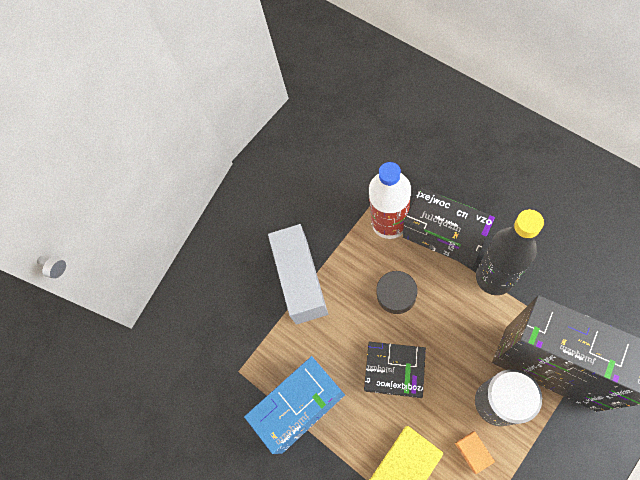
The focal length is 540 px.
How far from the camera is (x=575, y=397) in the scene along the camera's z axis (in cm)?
75.6

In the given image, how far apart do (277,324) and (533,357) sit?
0.389 m

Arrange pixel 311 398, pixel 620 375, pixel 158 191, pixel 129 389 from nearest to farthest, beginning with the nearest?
pixel 620 375, pixel 311 398, pixel 158 191, pixel 129 389

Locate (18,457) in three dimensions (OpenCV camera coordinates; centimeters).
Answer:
(-47.2, 34.0, 84.9)

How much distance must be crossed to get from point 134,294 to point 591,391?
26.44 inches

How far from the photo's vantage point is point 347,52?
1.047 m

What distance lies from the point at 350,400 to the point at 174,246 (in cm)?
38.5

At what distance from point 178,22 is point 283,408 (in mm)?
533

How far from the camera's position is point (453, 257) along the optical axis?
0.869m

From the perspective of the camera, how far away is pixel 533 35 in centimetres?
91.8

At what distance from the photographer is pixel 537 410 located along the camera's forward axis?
673 millimetres

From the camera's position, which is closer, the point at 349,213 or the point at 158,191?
the point at 158,191

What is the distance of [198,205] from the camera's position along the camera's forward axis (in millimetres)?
935

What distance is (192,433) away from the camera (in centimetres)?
83.0

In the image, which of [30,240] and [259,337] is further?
[259,337]

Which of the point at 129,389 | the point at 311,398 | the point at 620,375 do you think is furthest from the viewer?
the point at 129,389

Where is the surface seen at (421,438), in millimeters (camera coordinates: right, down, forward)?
(143, 279, 763)

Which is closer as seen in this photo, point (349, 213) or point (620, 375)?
point (620, 375)

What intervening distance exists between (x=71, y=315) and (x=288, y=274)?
39.2cm

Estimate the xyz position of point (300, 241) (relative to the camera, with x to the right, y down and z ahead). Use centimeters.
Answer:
(-3.0, 0.2, 84.9)

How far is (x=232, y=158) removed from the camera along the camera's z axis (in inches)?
38.92

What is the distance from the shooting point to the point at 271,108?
997 millimetres

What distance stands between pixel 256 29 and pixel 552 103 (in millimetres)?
570
